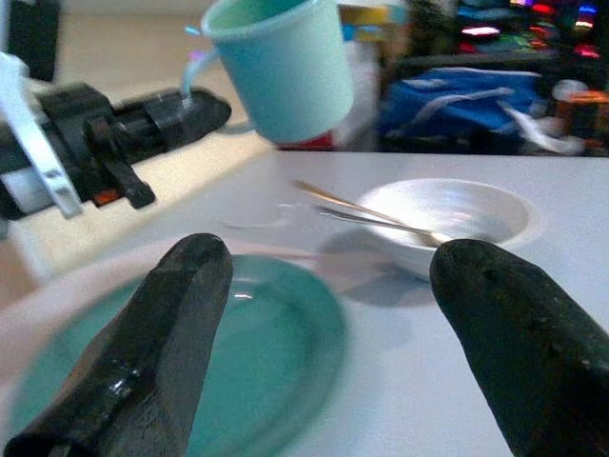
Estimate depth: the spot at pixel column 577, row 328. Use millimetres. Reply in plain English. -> Its depth is about 62 millimeters.
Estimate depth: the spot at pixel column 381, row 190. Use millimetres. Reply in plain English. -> Its depth is about 395 millimeters.
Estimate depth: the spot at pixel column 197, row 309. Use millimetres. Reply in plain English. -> Its depth is about 75 millimeters.
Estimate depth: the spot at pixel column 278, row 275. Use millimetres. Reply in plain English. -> Its depth is about 329 millimeters.
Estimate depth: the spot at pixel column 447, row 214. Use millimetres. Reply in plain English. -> Its depth is about 390 millimeters.
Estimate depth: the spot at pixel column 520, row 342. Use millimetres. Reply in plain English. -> Its depth is about 67 millimeters.
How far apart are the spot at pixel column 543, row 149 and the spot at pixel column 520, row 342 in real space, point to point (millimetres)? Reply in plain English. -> It's about 751 millimeters.
